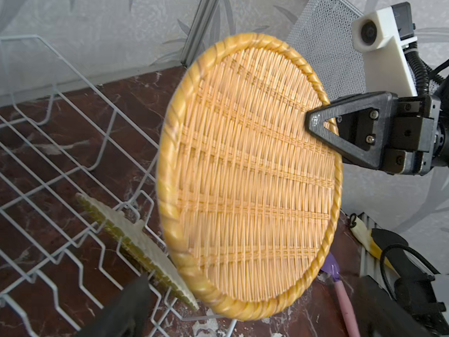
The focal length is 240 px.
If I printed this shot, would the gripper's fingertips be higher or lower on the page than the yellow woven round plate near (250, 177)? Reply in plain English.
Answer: In the shot, the gripper's fingertips appear lower than the yellow woven round plate near (250, 177).
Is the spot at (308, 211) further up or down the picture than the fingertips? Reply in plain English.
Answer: In the picture, the spot at (308, 211) appears further up.
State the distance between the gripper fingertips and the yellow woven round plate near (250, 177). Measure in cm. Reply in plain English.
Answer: The gap is 8.4 cm.
